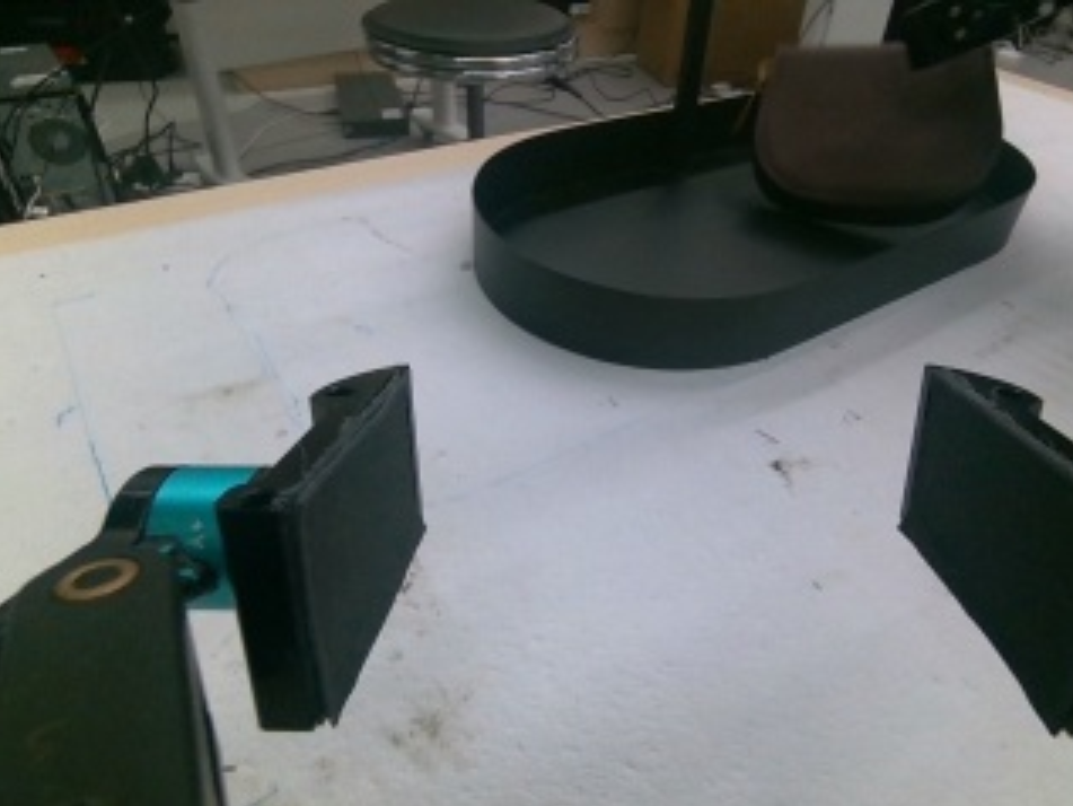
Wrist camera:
Q1. Width across the brown pouch at column 874, row 130, please.
A: 32.5 centimeters
B: 7.4 centimeters
C: 15.5 centimeters
A1. B

Q2. length the brown pouch at column 874, row 130 please
A: 10.4 centimeters
B: 20.6 centimeters
A2. A

